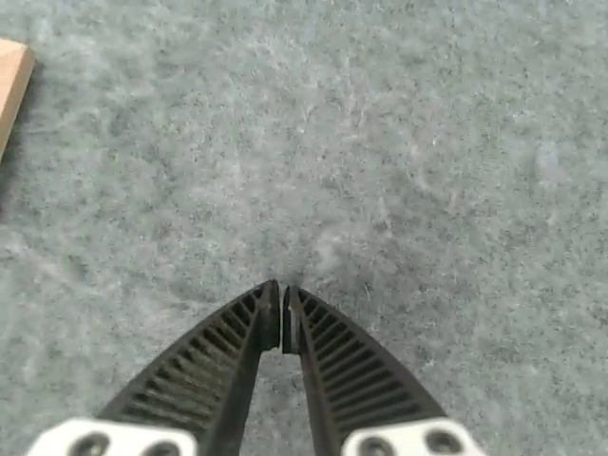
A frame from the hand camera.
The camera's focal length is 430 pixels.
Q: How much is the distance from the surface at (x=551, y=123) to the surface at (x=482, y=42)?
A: approximately 5.7 centimeters
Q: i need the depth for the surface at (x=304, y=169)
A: approximately 18.6 centimeters
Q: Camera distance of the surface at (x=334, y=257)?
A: approximately 17.5 centimeters
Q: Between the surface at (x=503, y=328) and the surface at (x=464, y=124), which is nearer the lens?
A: the surface at (x=503, y=328)
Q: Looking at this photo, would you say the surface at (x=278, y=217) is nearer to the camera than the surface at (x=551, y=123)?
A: yes
